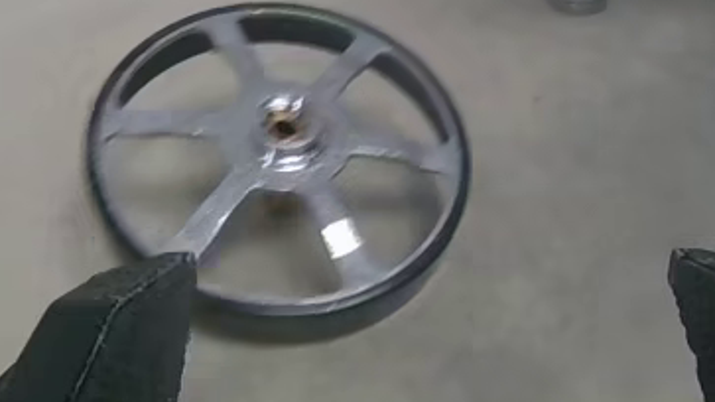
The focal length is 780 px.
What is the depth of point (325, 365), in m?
0.151
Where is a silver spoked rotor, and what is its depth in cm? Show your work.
Pixel: (288, 134)
Endpoints: (141, 48), (426, 277)
Size in pixels = √((426 - 141)² + (277 - 48)²) = 366 px
True size ≈ 7.6 cm
Depth = focal length × true size / size in pixels = 780 × 7.6 / 366 = 16.2 cm
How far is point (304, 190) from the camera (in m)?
0.149
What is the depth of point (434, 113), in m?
0.161
